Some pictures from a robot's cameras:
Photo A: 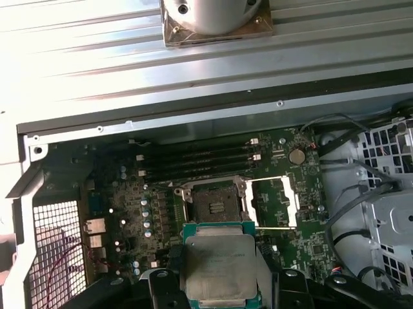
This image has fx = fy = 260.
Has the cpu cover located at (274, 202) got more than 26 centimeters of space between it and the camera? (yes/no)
yes
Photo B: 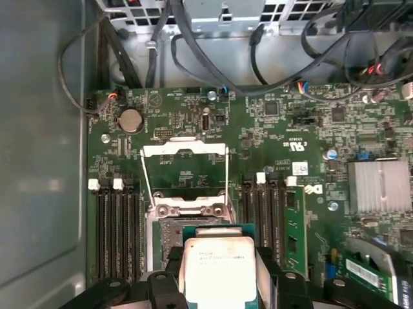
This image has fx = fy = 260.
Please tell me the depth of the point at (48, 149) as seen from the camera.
17.6 centimeters, roughly.
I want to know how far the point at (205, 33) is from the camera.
Estimated at 23.8 centimeters.
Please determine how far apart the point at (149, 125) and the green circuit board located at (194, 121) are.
Looks like 3.9 centimeters.
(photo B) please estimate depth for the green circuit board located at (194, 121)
The green circuit board located at (194, 121) sits about 22.5 centimeters away.
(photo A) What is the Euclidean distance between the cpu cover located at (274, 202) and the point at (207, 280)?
Around 20.0 centimeters, point to point.
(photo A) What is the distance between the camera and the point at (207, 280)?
I'd say 15.5 centimeters.
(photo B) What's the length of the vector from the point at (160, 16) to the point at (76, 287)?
Roughly 24.1 centimeters in a straight line.
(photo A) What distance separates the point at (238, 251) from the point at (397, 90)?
About 16.8 centimeters apart.
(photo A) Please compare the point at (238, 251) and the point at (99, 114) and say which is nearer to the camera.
The point at (238, 251) is nearer.
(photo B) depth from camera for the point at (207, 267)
Close to 15.0 centimeters.
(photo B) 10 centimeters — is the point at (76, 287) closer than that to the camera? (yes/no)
no
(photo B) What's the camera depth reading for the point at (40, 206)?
Looks like 16.5 centimeters.
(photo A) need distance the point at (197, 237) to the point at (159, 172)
Somewhere around 19.1 centimeters.
